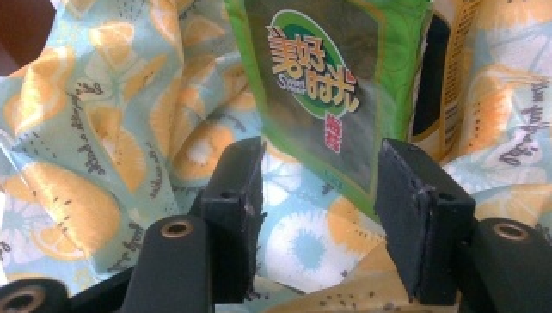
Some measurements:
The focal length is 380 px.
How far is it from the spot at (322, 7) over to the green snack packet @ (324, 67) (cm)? ~2.7 cm
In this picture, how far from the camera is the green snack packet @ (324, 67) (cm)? ~14.8 cm
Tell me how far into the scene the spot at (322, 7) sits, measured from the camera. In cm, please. ~12.6 cm
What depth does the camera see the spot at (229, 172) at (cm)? ~8.6 cm
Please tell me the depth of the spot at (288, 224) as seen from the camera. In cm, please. ~20.1 cm
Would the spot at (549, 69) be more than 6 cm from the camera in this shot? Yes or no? yes
